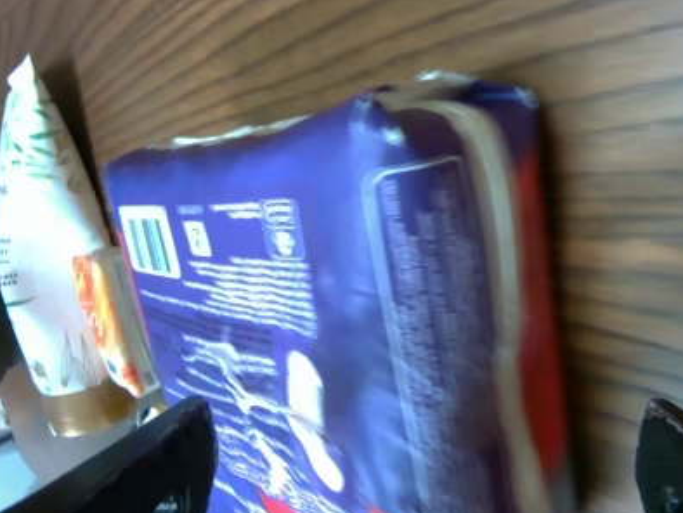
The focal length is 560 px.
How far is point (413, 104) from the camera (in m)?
0.098
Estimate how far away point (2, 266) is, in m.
0.301
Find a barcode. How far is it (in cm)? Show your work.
Location: (144, 224)
Edge pixels: (140, 206), (157, 275)
Apparent size = sqrt((157 - 140)^2 + (275 - 206)^2) = 71 px
Actual size ≈ 1.9 cm
Distance from the camera = focal length * actual size / apparent size = 560 * 1.9 / 71 = 15.0 cm
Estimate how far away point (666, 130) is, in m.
0.108
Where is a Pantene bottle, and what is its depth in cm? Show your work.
Location: (44, 200)
Edge pixels: (22, 64), (81, 432)
Apparent size = sqrt((81 - 22)^2 + (432 - 64)^2) = 373 px
Actual size ≈ 20.3 cm
Distance from the camera = focal length * actual size / apparent size = 560 * 20.3 / 373 = 30.5 cm
